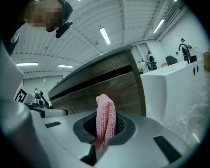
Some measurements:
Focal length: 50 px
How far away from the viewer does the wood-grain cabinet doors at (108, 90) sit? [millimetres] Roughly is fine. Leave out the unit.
177
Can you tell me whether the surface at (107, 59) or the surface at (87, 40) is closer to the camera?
surface at (107, 59)
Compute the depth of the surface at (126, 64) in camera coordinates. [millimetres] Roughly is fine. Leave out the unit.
147
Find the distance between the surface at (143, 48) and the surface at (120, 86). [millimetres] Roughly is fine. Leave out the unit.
4555
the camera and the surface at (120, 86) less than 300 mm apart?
Yep.
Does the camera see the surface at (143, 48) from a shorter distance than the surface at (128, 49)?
Nope.
